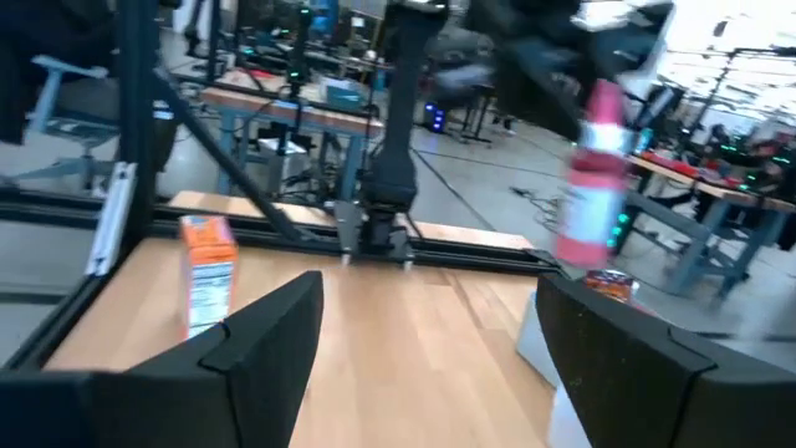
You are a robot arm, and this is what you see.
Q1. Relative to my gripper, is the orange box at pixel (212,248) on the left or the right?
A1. Pretty sure it's left.

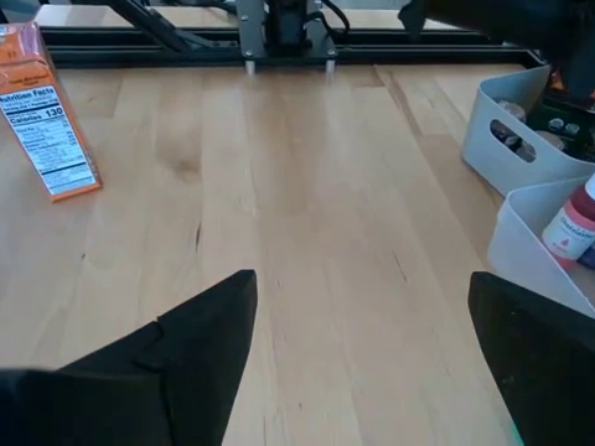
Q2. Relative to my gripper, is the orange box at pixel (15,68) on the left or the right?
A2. Pretty sure it's left.

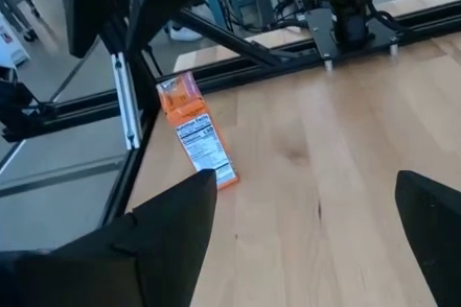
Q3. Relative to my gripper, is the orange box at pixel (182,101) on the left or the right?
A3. Pretty sure it's left.

